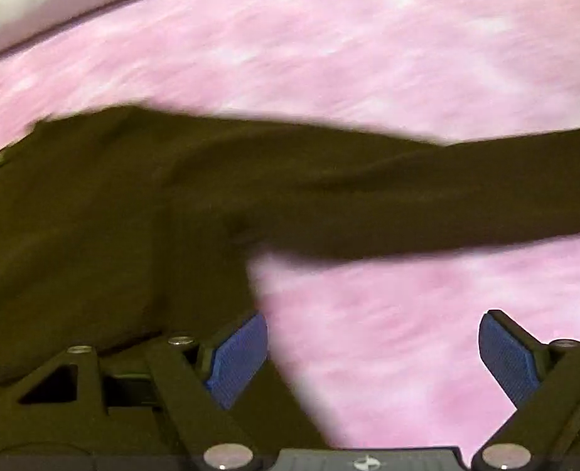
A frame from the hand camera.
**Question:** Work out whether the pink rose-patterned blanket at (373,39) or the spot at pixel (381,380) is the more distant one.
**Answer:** The pink rose-patterned blanket at (373,39).

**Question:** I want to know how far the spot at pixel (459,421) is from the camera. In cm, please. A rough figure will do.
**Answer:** 26 centimeters.

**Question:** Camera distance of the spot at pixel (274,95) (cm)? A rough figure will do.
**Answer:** 46 centimeters.

